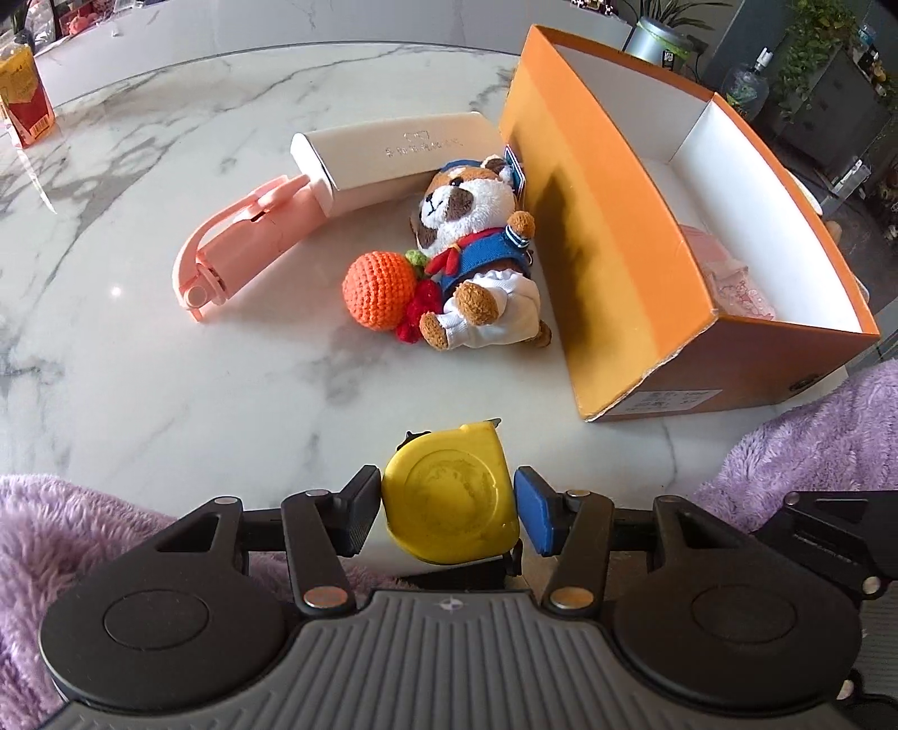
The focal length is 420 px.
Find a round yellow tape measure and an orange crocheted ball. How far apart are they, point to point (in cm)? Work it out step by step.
Round yellow tape measure: pixel (447, 495), depth ~ 13.9 cm
Orange crocheted ball: pixel (379, 284), depth ~ 20.2 cm
Difference across the image ~ 9.2 cm
Depth difference = 20.2 - 13.9 = 6.3 cm
Total distance = sqrt(difference across the image**2 + depth difference**2) = sqrt(9.2**2 + 6.3**2) = 11.2 cm
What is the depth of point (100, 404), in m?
0.180
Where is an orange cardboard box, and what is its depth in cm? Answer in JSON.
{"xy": [628, 150], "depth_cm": 16.4}
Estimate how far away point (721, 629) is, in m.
0.045
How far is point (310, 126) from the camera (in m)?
0.307
